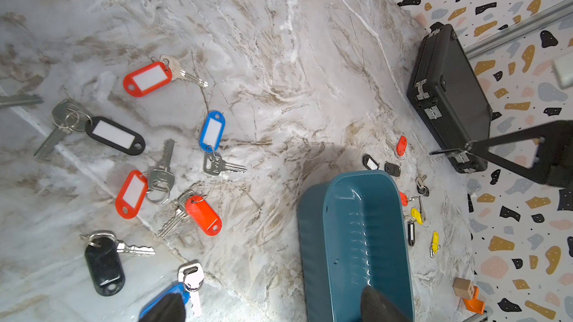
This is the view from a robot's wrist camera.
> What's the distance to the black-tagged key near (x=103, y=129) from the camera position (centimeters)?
20.5
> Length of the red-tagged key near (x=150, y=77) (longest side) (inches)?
1.9
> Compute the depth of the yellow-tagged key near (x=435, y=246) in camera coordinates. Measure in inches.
20.2
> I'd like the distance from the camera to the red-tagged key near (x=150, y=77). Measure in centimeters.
23.0
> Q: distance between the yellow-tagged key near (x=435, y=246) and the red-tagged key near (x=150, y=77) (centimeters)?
61.9
